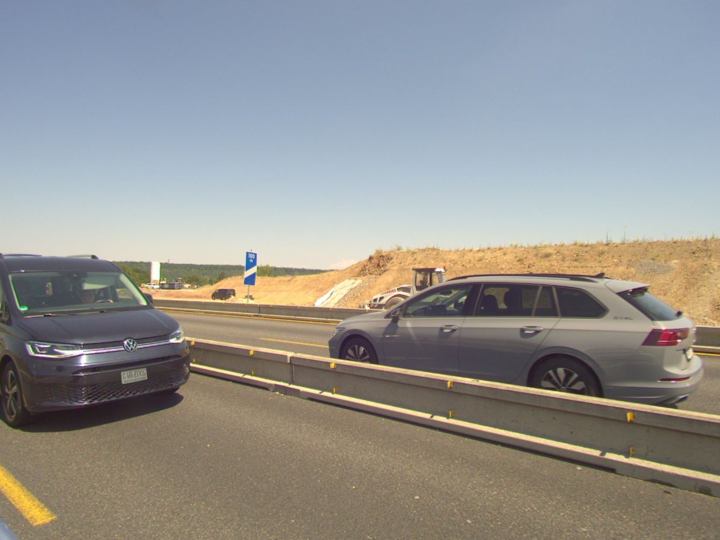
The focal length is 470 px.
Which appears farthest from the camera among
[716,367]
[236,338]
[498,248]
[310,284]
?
[310,284]

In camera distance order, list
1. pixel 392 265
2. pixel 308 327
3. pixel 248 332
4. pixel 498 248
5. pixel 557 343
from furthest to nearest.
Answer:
pixel 392 265 → pixel 498 248 → pixel 308 327 → pixel 248 332 → pixel 557 343

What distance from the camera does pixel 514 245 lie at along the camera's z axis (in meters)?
44.4

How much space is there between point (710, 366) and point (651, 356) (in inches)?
16.6

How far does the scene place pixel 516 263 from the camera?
4111 cm

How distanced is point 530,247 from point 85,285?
132 ft

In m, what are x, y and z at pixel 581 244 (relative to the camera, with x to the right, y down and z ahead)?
(18.57, -2.06, 39.91)

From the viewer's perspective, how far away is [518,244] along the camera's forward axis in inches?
1736

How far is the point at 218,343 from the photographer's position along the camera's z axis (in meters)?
10.7

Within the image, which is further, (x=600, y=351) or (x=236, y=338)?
(x=236, y=338)

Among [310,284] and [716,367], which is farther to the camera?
[310,284]

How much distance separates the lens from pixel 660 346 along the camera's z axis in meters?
4.23

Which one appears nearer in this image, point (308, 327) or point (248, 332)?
point (248, 332)

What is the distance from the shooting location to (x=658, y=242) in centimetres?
3640

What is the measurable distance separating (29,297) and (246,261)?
44.1 ft

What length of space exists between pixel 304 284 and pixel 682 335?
245ft

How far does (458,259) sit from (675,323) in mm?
42021

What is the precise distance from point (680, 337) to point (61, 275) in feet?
26.3

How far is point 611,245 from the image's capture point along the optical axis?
3853 cm

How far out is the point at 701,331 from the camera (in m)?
4.07

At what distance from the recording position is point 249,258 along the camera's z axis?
20846mm

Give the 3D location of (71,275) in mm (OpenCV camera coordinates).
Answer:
(-4566, 88, 7256)

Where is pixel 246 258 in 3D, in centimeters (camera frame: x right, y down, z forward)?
(-510, -48, 2076)
